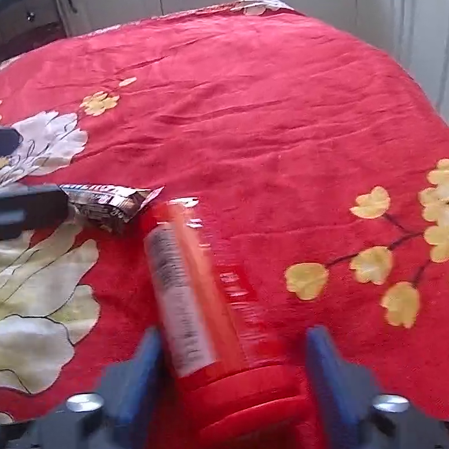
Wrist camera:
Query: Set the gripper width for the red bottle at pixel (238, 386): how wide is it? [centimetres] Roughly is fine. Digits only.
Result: 3
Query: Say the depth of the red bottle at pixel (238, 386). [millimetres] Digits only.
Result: 86
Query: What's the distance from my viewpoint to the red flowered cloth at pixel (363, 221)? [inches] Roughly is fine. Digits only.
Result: 6
